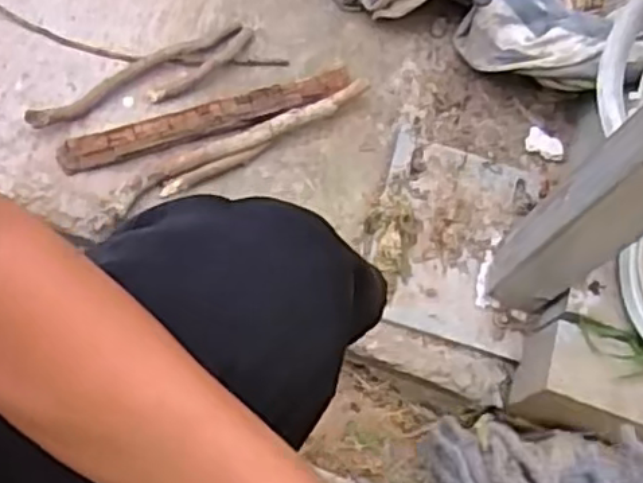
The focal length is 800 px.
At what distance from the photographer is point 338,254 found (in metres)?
0.43

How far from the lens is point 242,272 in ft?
1.27

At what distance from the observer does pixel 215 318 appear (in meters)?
0.38

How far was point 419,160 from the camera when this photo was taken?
95.7 centimetres

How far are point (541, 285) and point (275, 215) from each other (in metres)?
0.51

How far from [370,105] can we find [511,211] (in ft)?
0.68

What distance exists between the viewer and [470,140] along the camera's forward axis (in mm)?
995

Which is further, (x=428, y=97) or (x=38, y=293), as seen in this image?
(x=428, y=97)

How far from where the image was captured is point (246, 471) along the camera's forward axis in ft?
1.07

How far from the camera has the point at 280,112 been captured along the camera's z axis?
928mm

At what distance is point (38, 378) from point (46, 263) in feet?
0.16

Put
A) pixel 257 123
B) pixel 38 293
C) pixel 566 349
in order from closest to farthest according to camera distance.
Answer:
pixel 38 293
pixel 566 349
pixel 257 123

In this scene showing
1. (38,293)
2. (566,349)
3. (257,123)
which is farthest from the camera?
(257,123)

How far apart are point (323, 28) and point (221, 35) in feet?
0.45

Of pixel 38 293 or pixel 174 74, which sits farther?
pixel 174 74

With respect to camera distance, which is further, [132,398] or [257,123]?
[257,123]

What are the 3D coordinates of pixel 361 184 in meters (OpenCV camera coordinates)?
(0.044, -0.066, 0.938)

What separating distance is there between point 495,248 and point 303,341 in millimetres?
571

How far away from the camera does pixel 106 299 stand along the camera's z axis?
0.34 metres

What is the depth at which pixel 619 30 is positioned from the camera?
84.8cm

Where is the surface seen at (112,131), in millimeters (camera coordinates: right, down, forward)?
(-239, -126, 894)

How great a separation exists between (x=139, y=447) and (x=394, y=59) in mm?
784

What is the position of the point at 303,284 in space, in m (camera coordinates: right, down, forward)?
(-0.010, 0.021, 0.397)
